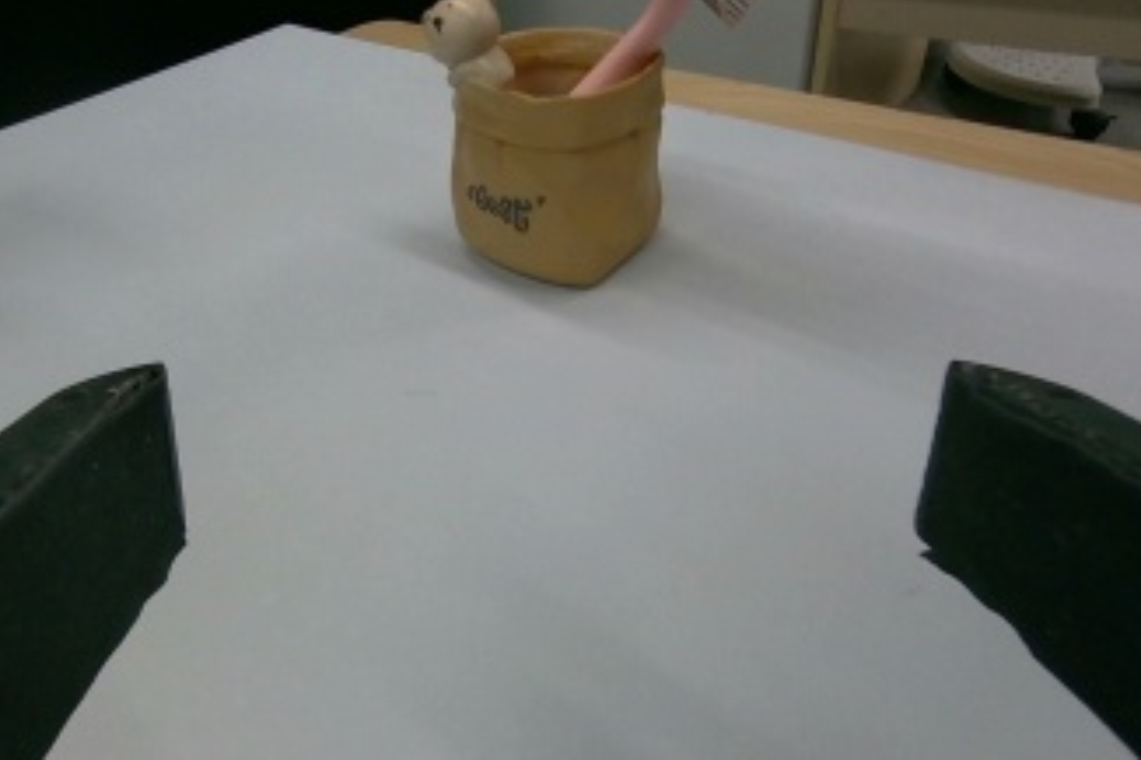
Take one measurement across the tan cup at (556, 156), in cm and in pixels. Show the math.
Actual size ~ 10.3 cm
Edge pixels: (553, 281), (561, 29)
Size in pixels = sqrt((561 - 553)**2 + (281 - 29)**2) = 252 px
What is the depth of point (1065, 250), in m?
0.278
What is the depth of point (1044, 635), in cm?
7.8
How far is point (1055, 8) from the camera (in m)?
1.122
